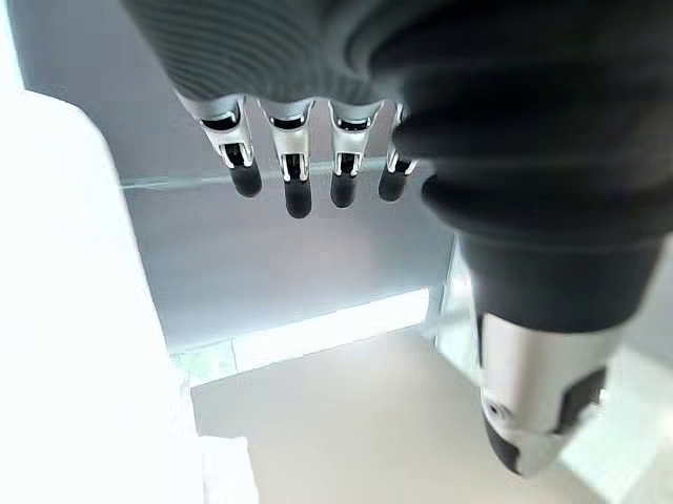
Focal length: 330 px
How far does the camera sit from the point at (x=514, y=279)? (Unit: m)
0.069 metres.

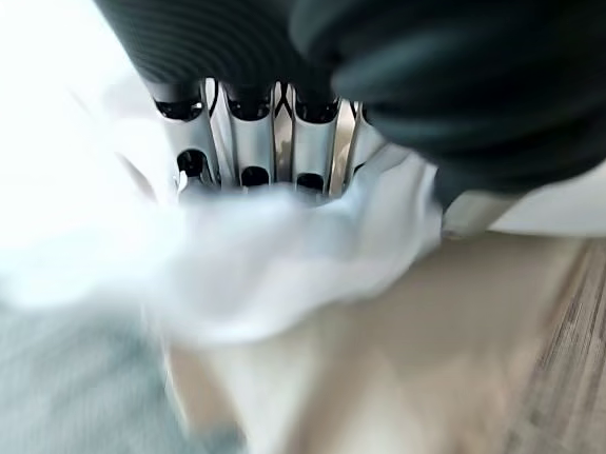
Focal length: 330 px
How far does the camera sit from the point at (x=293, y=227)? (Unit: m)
0.120 metres.

